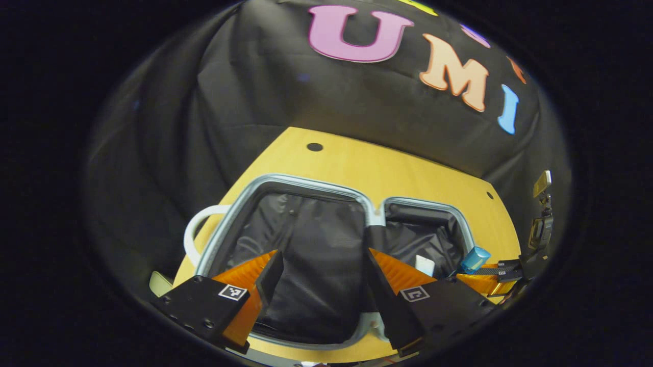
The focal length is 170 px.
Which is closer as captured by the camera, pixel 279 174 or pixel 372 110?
pixel 279 174

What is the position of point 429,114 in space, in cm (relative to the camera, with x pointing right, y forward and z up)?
(36.3, 43.6, 29.0)

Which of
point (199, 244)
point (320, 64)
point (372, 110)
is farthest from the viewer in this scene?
point (372, 110)

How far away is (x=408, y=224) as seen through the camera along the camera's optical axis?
31.4 cm

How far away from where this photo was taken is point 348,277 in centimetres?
20.4

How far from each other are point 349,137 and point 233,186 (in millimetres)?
445

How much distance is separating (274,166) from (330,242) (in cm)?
28.6

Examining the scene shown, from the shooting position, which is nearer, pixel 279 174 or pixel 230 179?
pixel 279 174

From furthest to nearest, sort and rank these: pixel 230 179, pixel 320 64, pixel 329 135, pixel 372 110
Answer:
pixel 230 179 → pixel 329 135 → pixel 372 110 → pixel 320 64

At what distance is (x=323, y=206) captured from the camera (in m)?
0.292

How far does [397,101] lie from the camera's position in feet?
1.418

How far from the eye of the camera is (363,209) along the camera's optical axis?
28.2cm

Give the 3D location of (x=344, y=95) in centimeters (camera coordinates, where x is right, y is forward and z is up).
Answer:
(5.9, 45.0, 33.9)

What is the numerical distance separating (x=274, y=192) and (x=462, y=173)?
0.814 meters

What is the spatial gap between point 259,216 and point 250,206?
26 mm

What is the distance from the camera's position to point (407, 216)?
300mm

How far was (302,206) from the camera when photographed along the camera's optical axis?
29.3cm

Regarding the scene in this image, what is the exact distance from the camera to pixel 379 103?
0.452m

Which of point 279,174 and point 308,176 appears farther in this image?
point 308,176

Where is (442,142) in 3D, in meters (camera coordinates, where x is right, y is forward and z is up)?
(0.463, 0.509, 0.202)

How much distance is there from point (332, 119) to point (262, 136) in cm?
29.5

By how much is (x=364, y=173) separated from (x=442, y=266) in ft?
1.143

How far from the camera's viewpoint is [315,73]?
395 mm
